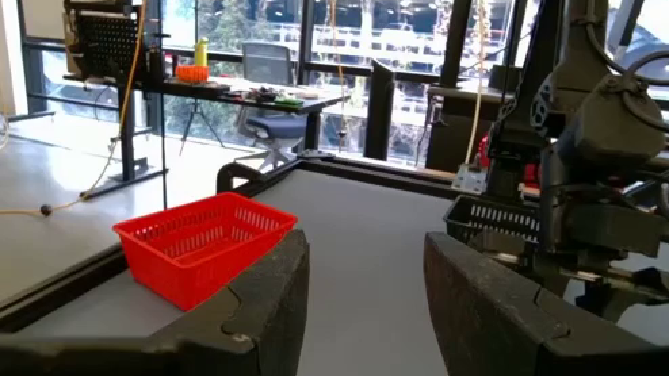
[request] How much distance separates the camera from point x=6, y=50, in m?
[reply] 3.91 metres
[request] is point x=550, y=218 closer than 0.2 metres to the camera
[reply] No
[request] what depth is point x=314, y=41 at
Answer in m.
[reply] 3.25 metres
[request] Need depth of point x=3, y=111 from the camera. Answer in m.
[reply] 4.05 metres
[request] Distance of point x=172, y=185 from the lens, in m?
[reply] 3.01 metres
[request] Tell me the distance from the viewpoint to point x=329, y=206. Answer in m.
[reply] 0.66 metres
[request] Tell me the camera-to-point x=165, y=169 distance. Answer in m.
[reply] 3.17 metres
